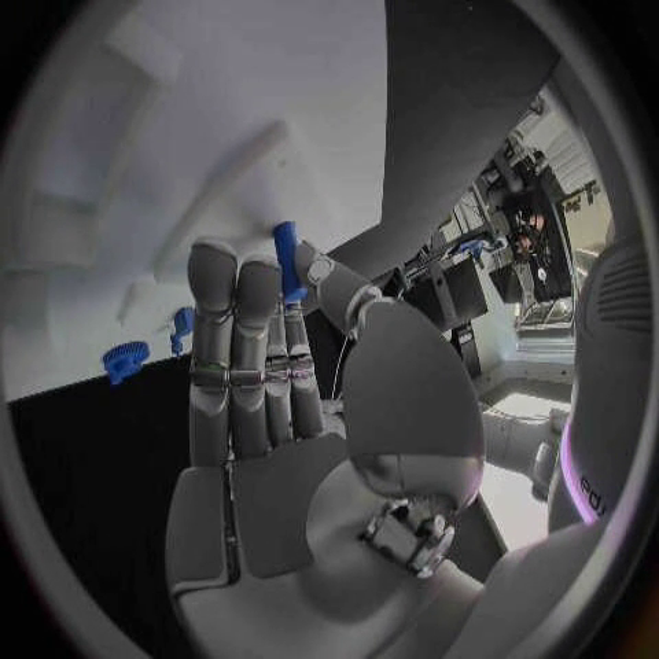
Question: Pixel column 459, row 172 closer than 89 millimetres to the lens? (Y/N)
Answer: N

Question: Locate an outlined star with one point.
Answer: no outlined star visible

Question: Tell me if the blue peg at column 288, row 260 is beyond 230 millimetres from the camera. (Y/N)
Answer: N

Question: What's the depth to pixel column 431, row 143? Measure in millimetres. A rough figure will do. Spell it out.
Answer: one hundred millimetres

